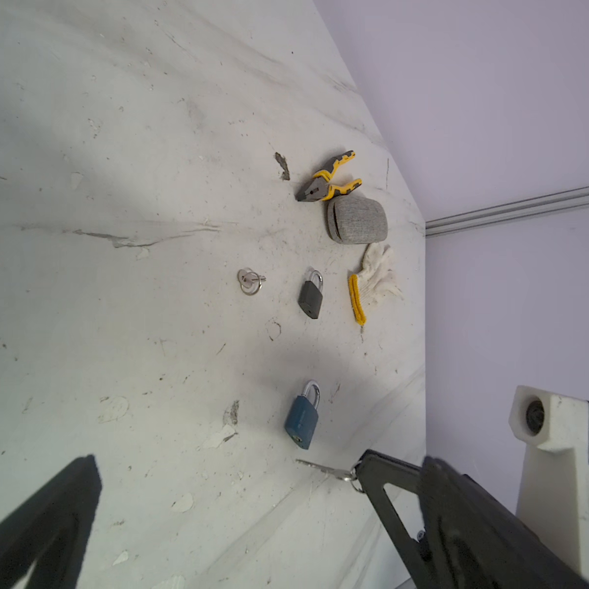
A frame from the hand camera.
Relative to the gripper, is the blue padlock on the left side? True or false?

false

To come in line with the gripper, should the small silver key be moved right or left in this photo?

left

